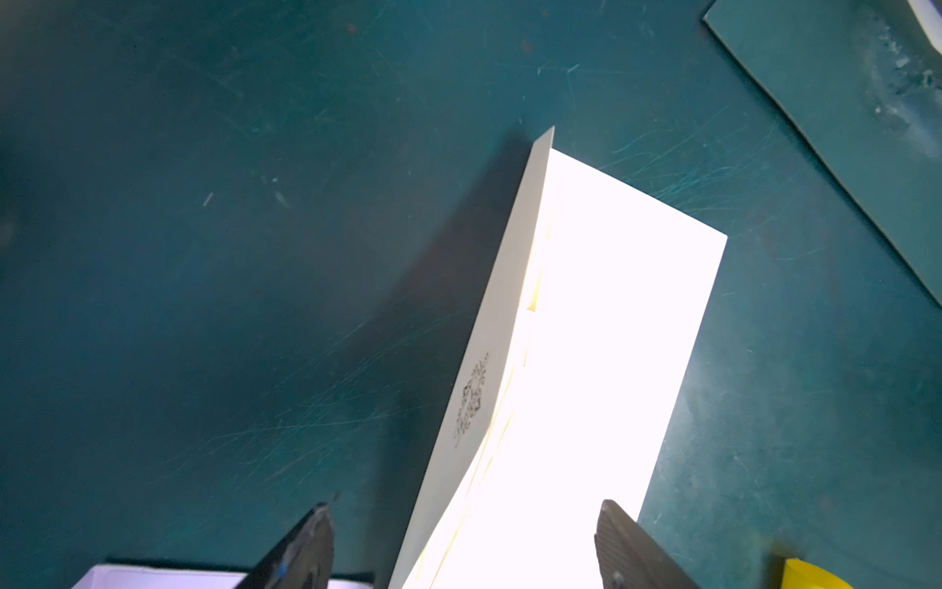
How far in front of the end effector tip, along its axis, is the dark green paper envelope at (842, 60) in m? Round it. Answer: 0.16
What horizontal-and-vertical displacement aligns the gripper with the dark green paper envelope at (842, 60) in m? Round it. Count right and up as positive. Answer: (+0.21, +0.12)
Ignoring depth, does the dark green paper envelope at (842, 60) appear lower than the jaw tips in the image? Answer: no
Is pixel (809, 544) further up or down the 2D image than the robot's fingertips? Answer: down
